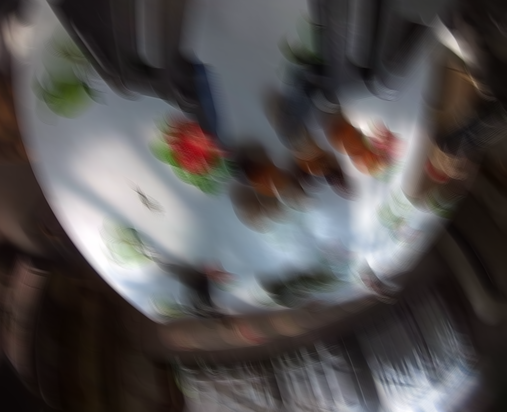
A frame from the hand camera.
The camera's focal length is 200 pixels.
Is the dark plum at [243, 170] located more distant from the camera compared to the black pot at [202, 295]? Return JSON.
{"result": false}
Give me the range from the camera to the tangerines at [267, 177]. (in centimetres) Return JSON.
{"result_cm": 20.4}
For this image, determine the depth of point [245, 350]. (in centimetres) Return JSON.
{"result_cm": 97.0}
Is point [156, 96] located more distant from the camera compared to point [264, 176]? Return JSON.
{"result": false}
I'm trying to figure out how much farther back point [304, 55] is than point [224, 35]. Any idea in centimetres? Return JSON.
{"result_cm": 2.4}
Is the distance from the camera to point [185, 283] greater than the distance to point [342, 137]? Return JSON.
{"result": true}
